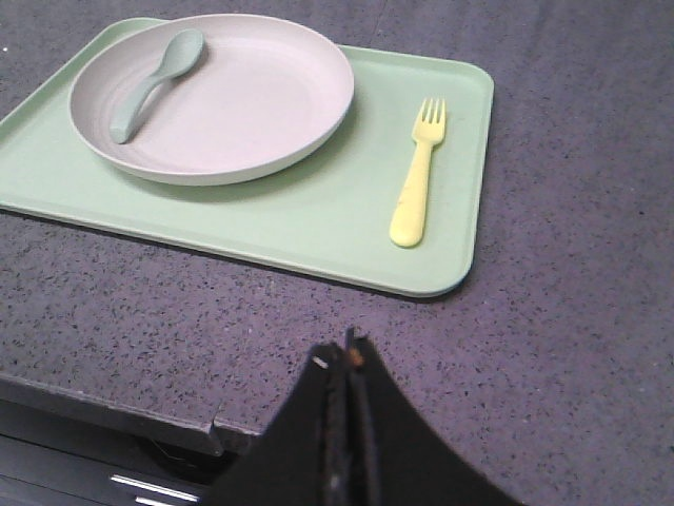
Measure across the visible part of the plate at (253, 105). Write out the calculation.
Physical span ≈ 22.0 cm
Edge pixels: (69, 116), (353, 84)
Span in pixels = √((353 - 69)² + (116 - 84)²) = 286 px
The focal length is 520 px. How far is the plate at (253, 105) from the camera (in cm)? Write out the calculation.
Distance = focal length × physical span / span in pixels = 520 × 22.0 / 286 = 40.0 cm
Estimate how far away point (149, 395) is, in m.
0.281
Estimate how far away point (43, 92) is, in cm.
45.0
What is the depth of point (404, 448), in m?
0.073
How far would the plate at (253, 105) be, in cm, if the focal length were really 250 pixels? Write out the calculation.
Distance = focal length × physical span / span in pixels = 250 × 22.0 / 286 = 19.2 cm
